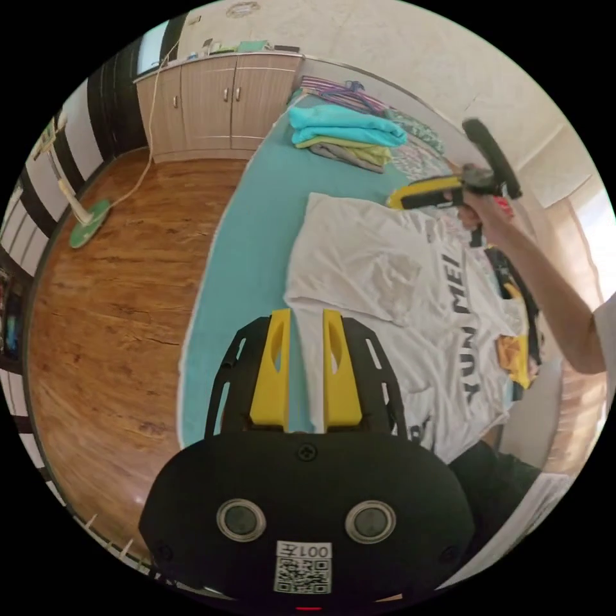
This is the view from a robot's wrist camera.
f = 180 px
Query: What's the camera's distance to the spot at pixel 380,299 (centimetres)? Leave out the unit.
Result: 33.6
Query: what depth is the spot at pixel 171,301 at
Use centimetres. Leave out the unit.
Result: 78.5
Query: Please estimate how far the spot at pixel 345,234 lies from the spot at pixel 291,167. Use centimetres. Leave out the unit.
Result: 27.4
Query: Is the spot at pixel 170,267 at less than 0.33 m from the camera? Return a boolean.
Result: false
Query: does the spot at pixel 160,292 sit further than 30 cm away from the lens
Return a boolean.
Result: true
